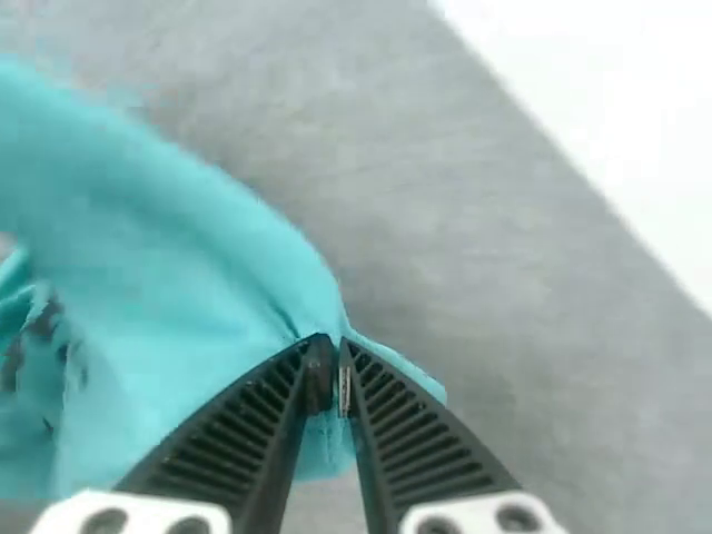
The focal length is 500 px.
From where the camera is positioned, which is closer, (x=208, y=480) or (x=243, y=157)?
(x=208, y=480)

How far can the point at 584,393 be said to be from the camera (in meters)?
0.34

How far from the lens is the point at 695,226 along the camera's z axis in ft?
1.23

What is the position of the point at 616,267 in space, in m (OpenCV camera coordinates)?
(0.183, 0.000, 0.367)

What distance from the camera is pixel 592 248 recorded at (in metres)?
0.37

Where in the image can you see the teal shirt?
[146,302]

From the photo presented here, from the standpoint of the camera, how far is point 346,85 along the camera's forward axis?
35.4cm

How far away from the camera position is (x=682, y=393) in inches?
14.04

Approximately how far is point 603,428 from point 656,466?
46mm

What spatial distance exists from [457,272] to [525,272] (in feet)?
0.16

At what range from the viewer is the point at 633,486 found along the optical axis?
33.4 centimetres

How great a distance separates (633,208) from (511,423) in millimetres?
189

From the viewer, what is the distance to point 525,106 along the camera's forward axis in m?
0.38

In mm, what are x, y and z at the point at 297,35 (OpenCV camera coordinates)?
(-48, -163, 354)

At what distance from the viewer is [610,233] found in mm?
372

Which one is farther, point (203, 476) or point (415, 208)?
point (415, 208)
